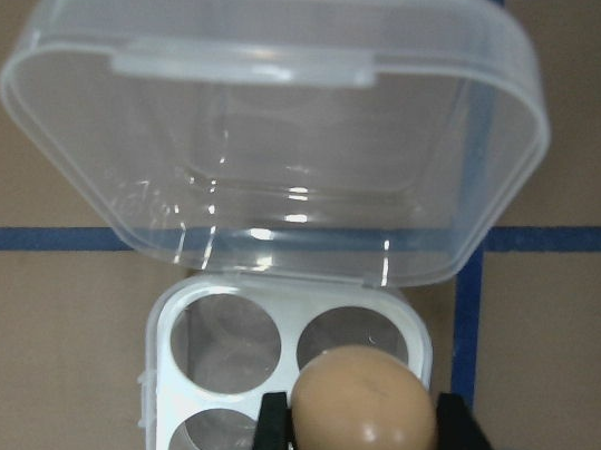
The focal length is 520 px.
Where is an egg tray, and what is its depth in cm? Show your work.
Position in the image: (203, 385)
Edge pixels: (142, 400), (399, 295)
Size in pixels = √((399 − 142)² + (400 − 295)²) = 278 px
True size ≈ 10.6 cm
Distance from the camera = focal length × true size ÷ size in pixels = 520 × 10.6 ÷ 278 = 19.8 cm
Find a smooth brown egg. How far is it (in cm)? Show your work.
Position in the image: (361, 410)
Edge pixels: (296, 438), (435, 418)
Size in pixels = √((435 − 296)² + (438 − 418)²) = 140 px
True size ≈ 3.7 cm
Distance from the camera = focal length × true size ÷ size in pixels = 520 × 3.7 ÷ 140 = 13.7 cm
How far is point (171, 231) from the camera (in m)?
0.210
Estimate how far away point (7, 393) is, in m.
0.234
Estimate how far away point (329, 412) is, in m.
0.132
